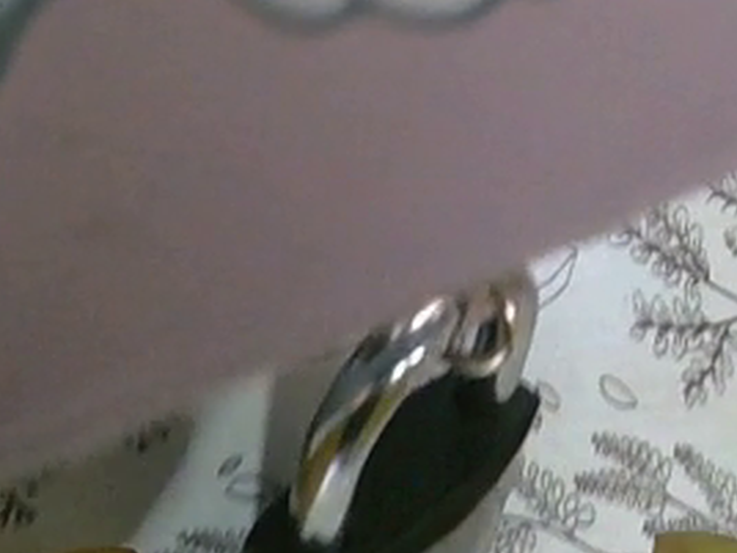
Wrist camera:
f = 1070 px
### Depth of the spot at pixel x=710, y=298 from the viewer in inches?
approx. 6.5 in

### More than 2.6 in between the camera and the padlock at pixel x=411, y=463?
yes

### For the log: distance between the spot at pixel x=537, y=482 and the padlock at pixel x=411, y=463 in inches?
approx. 1.9 in

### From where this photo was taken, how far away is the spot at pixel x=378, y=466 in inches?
approx. 3.6 in

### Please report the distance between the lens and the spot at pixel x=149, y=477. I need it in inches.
approx. 4.3 in

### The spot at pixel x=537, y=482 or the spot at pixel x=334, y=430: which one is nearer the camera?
the spot at pixel x=334, y=430

